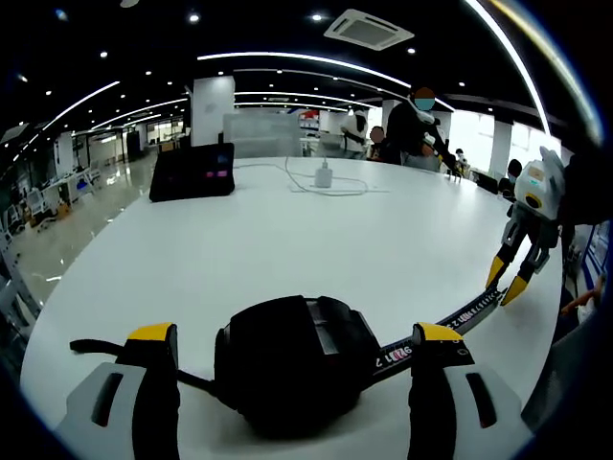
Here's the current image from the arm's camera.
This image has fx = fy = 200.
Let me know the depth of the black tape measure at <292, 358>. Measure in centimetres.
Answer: Around 6.5 centimetres.
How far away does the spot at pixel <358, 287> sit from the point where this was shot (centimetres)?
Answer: It's about 22.6 centimetres away.
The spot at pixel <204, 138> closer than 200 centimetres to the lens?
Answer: Nope
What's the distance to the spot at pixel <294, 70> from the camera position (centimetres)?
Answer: That's 385.2 centimetres.
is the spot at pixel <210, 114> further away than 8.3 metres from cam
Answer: Nope
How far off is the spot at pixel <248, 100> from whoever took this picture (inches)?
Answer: Depth: 205.5 inches.
